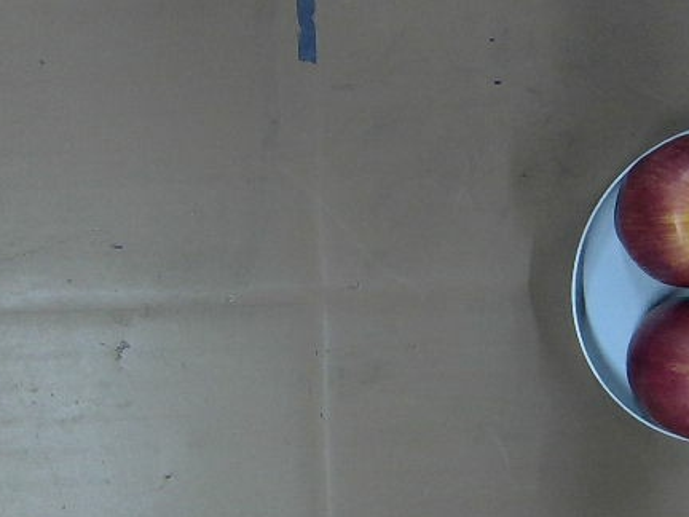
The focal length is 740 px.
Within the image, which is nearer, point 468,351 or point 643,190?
point 643,190

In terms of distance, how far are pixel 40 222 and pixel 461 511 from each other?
0.987ft

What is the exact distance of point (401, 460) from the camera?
435mm

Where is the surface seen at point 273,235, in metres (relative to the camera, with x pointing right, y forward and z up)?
(-0.041, 0.426, 0.013)

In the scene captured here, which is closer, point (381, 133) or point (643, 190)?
point (643, 190)

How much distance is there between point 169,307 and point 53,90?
13.9 cm

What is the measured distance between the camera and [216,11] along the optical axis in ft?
1.370

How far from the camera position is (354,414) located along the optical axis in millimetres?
433

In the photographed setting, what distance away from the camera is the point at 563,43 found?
425 millimetres

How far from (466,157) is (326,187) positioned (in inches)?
3.21

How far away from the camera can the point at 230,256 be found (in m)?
0.425

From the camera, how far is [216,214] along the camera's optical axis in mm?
424

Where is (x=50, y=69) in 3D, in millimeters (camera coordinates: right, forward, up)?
(-166, 416, 107)

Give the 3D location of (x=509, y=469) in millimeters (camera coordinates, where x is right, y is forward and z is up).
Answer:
(99, 438, -126)

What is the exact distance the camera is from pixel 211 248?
1.393ft

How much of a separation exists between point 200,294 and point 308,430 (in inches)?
4.04

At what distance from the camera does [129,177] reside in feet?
1.381

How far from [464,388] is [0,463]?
28.0 centimetres

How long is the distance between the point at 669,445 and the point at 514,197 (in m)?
0.176

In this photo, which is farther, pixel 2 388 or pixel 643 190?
pixel 2 388

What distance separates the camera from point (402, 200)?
16.80 inches
